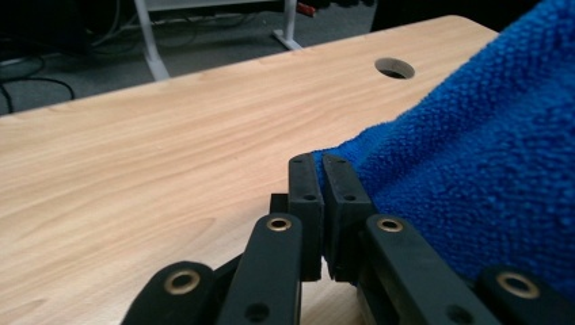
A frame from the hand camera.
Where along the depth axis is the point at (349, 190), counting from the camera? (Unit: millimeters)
Its depth is about 83 mm.
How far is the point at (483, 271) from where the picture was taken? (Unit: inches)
Maybe 2.3 in.
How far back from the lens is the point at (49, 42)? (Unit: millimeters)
It's 1203 mm away.
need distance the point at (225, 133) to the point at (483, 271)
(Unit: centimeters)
Close to 22.4 cm.
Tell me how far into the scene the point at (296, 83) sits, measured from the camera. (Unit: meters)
0.319 m or so.
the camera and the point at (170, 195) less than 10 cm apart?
No
